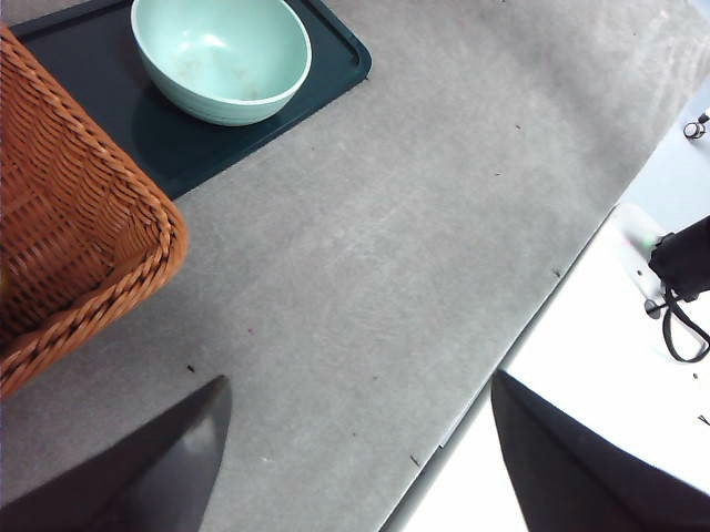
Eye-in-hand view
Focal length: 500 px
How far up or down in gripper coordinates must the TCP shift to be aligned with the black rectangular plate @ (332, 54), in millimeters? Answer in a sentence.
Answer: In the gripper's frame, the vertical correction needed to align with the black rectangular plate @ (332, 54) is 91 millimetres up.
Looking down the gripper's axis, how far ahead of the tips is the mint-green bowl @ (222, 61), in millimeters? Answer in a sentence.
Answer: In the gripper's forward direction, the gap from the tips to the mint-green bowl @ (222, 61) measures 332 millimetres.
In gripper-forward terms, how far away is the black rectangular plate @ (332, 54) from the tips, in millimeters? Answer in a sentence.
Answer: Along where the gripper points, the separation between its tips and the black rectangular plate @ (332, 54) is 390 millimetres.
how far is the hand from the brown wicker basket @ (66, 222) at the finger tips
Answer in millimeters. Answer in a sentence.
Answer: The straight-line distance between the gripper tips and the brown wicker basket @ (66, 222) is 266 millimetres.
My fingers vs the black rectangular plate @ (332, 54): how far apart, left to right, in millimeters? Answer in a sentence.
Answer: The horizontal offset in the image from the tool tip to the black rectangular plate @ (332, 54) is 29 millimetres to the left.
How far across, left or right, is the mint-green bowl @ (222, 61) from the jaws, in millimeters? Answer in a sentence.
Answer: The side offset from the fingertips to the mint-green bowl @ (222, 61) works out to 114 millimetres to the left.
